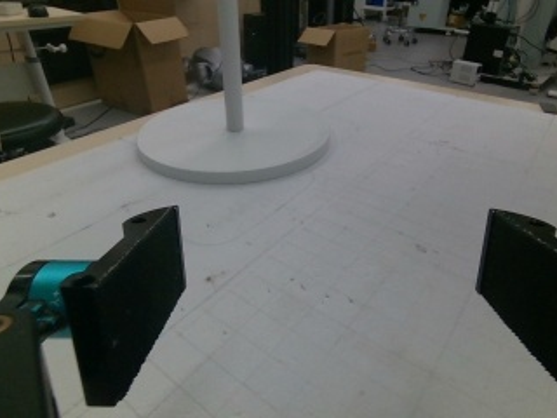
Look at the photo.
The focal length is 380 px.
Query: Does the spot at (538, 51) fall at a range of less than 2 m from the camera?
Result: no
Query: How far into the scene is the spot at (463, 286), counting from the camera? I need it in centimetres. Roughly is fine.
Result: Close to 23 cm.
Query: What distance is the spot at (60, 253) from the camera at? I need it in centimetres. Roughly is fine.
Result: Depth: 27 cm.
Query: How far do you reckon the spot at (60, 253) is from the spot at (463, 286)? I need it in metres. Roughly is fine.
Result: About 0.27 m apart.
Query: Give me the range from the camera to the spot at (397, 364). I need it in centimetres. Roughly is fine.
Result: The depth is 19 cm.
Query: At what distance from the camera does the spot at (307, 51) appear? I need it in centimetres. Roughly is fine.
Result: Looks like 281 cm.
